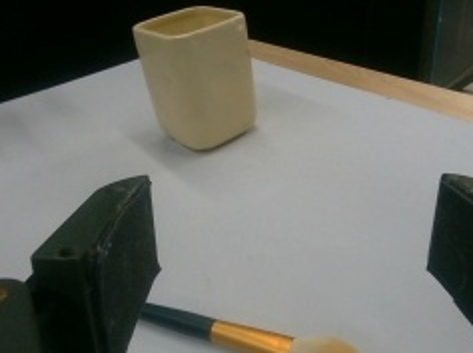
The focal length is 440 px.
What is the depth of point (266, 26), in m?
1.02
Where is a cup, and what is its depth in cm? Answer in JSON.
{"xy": [190, 42], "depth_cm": 35.2}
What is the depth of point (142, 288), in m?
0.10
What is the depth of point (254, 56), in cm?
68.2
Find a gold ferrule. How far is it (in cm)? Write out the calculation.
Position in the image: (264, 344)
Endpoints: (211, 328), (288, 351)
Size in pixels = √((288 - 211)² + (351 - 328)²) = 80 px
Physical size ≈ 4.4 cm
Depth = focal length × physical size / size in pixels = 440 × 4.4 / 80 = 24.2 cm
